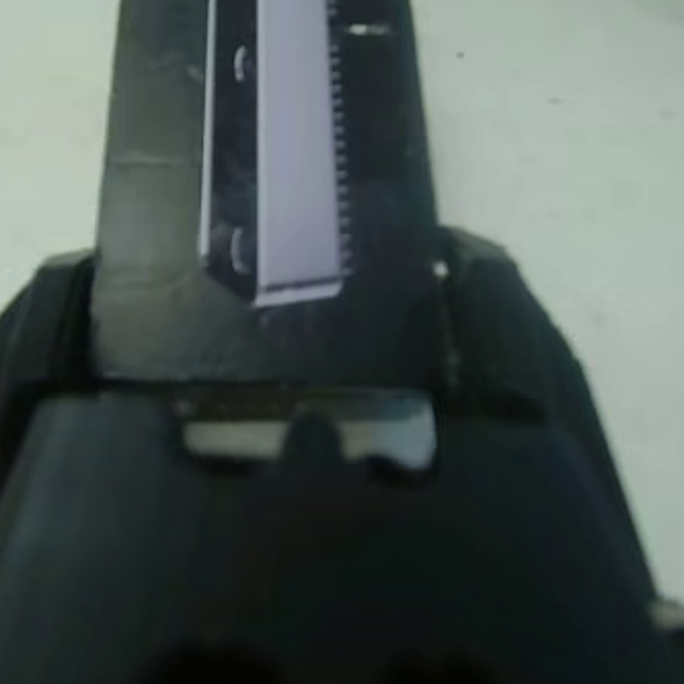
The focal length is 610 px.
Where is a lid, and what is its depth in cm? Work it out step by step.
Pixel: (266, 116)
Edge pixels: (109, 117), (423, 127)
Span in the image = √((423 − 109)² + (127 − 117)²) = 314 px
Actual span ≈ 5.4 cm
Depth = focal length × actual span ÷ span in the image = 610 × 5.4 ÷ 314 = 10.5 cm
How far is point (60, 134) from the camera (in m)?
0.139
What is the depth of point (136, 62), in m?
0.108
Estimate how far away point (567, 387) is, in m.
0.075
